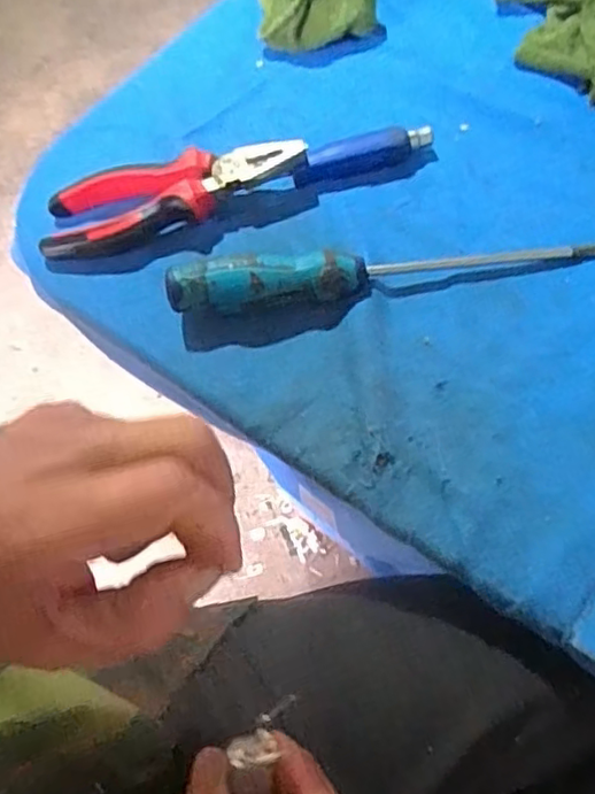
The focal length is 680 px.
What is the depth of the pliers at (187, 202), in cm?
41.4
